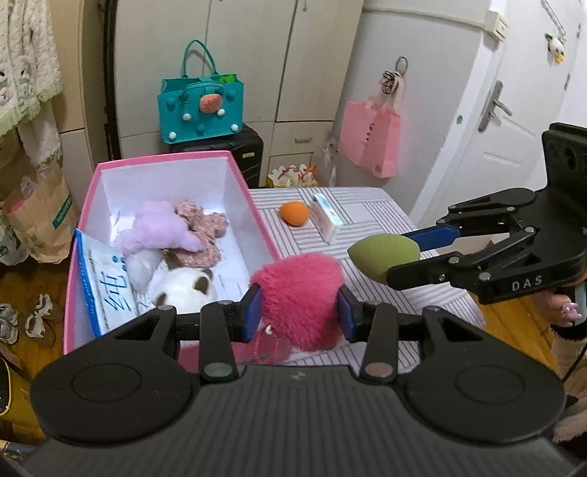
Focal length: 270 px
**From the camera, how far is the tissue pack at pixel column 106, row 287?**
Around 0.221 metres.

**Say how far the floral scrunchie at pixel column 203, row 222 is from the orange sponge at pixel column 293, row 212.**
Around 0.148 metres.

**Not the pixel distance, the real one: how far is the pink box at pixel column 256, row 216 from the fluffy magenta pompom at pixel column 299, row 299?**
Around 0.174 metres.

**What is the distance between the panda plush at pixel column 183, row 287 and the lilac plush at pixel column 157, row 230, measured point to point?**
Around 0.102 metres.

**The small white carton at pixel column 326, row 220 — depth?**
Around 0.434 metres.

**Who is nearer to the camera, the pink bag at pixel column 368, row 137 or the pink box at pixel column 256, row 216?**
The pink box.

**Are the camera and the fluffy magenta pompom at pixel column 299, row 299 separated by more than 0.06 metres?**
Yes.

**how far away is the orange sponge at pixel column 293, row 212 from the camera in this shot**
Around 0.445 metres.

